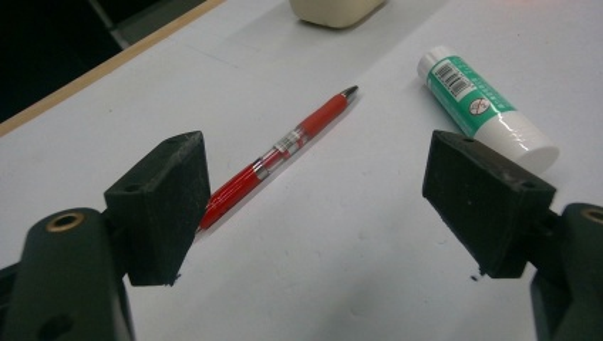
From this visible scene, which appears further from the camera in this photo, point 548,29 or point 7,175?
point 7,175

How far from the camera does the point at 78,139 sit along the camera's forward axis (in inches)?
10.87

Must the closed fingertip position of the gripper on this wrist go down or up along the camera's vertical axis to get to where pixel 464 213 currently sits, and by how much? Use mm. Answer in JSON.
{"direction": "down", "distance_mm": 17}

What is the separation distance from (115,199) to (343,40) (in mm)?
255

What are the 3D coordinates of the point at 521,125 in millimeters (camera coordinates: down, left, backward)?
(-21, -104, -145)

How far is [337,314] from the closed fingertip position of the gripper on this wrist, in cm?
7.3

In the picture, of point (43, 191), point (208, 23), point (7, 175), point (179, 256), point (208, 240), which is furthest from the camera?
point (208, 23)

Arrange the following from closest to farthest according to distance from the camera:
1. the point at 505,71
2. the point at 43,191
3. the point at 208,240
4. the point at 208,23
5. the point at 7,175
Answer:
the point at 208,240
the point at 505,71
the point at 43,191
the point at 7,175
the point at 208,23

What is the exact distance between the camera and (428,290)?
0.432 ft

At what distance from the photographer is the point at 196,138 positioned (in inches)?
4.05

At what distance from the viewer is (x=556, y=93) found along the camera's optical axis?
18.2 centimetres

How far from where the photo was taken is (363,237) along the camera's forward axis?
0.506 feet

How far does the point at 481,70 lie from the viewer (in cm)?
21.0

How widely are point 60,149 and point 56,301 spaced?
0.287m

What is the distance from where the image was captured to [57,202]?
228 millimetres

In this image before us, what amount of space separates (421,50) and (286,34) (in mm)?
137

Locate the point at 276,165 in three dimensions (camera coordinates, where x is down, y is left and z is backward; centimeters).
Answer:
(-0.3, 1.6, -19.4)

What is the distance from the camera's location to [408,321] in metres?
0.126

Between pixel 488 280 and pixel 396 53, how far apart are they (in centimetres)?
18.3

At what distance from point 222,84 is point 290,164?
0.420ft

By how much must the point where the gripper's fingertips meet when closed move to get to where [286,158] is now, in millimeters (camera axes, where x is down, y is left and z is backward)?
(-3, 14, -88)

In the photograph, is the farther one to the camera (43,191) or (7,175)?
(7,175)

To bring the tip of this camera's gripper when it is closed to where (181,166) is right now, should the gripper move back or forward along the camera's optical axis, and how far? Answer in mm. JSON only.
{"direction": "back", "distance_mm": 20}

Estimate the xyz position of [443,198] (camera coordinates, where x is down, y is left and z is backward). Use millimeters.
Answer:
(9, -46, -100)

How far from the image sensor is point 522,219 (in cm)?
7.3

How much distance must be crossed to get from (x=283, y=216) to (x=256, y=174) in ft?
0.110

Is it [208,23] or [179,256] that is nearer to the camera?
[179,256]
